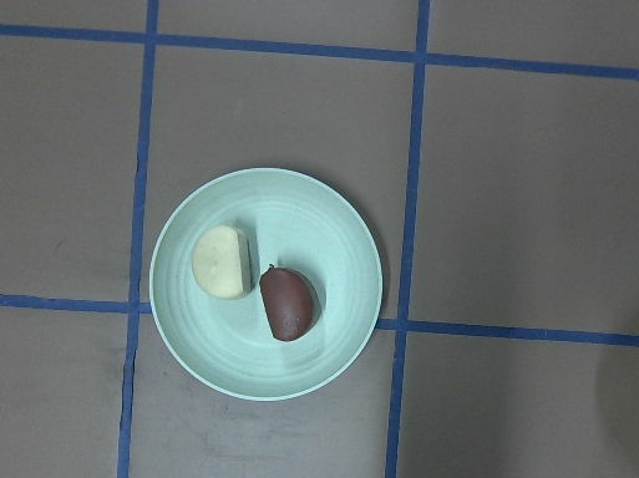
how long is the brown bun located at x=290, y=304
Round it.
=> 6 centimeters.
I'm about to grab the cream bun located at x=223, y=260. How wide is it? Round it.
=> 5 centimeters.
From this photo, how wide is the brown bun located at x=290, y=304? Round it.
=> 4 centimeters.
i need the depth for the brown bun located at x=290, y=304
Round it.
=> 48 centimeters.
